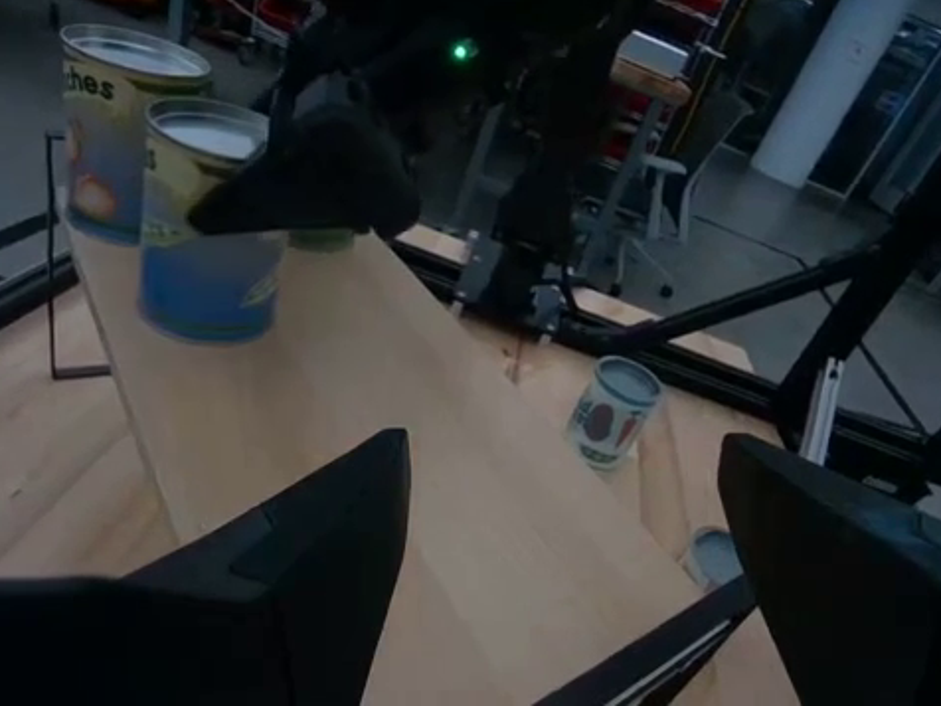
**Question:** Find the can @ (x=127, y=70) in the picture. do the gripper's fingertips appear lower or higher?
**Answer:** lower

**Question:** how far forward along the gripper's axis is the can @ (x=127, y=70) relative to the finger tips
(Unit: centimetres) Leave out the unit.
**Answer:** 23.6

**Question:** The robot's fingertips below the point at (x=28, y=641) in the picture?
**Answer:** no

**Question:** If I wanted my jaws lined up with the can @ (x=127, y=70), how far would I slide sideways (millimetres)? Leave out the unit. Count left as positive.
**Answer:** 200

